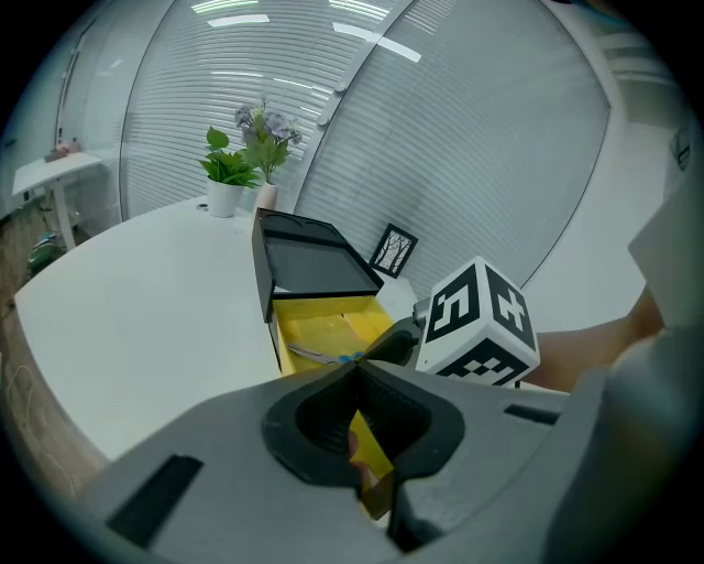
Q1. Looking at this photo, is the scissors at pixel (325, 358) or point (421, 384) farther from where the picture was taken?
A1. the scissors at pixel (325, 358)

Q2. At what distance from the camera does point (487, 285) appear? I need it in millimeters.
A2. 89 mm from the camera.

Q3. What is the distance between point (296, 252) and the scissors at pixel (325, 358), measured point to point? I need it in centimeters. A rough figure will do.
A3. 18 cm

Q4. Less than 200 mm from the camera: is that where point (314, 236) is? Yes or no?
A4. No

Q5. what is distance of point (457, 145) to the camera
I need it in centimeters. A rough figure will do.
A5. 38 cm from the camera.

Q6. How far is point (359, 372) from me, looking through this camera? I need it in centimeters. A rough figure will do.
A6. About 10 cm.

